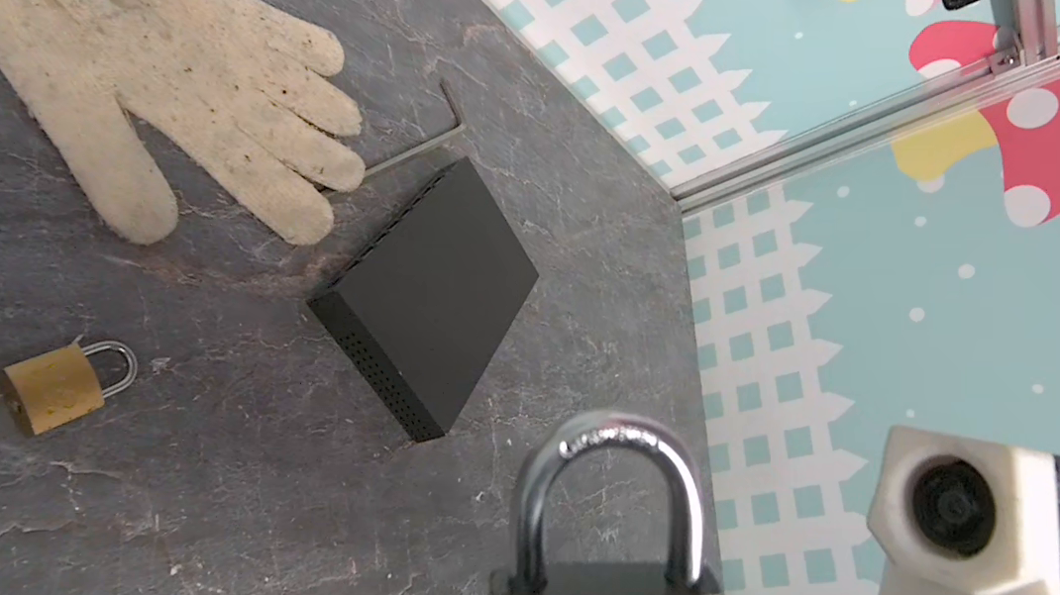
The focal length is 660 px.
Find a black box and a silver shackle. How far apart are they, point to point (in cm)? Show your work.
Black box: at (418, 309), depth ~ 38.6 cm
Silver shackle: at (603, 429), depth ~ 8.8 cm
Difference in the image plane ~ 10.3 cm
Depth difference = 38.6 - 8.8 = 29.8 cm
Straight-line distance = sqrt(difference in the image plane**2 + depth difference**2) = sqrt(10.3**2 + 29.8**2) = 31.5 cm
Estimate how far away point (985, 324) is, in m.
0.68
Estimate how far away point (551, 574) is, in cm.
9.5
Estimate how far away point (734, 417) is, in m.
0.79
